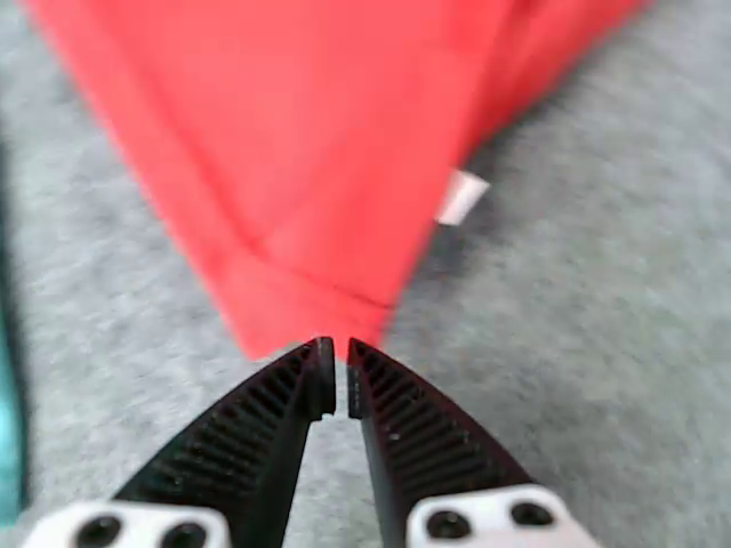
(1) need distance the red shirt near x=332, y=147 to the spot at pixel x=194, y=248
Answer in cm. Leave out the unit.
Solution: 5.5
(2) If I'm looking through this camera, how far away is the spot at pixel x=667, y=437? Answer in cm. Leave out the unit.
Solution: 17.6
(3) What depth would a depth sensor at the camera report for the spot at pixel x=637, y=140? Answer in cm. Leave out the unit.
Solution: 16.9
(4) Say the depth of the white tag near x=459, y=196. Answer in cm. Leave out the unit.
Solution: 15.1
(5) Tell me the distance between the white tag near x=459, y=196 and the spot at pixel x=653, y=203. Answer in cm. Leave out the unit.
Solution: 7.0
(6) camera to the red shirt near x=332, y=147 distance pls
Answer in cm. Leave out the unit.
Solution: 16.1
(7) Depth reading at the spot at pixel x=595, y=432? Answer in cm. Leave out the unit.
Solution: 17.6
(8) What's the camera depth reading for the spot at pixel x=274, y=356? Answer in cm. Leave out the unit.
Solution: 16.8
